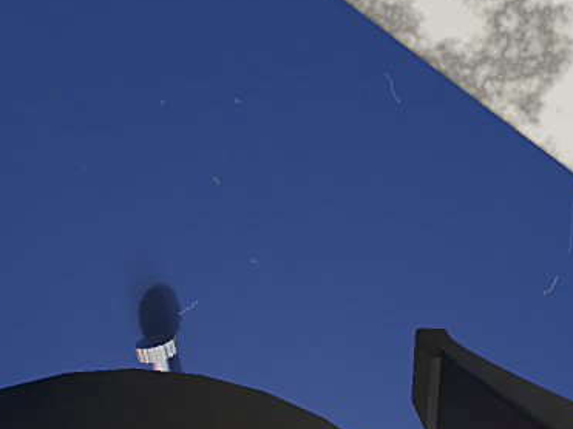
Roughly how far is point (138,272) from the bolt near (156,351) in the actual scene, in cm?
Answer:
2.8 cm
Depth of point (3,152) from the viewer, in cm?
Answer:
26.2 cm
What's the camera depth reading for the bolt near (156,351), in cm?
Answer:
26.1 cm
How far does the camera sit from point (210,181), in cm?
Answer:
26.5 cm
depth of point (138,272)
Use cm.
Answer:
27.1 cm
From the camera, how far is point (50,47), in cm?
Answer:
25.6 cm
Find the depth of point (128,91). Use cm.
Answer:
25.9 cm
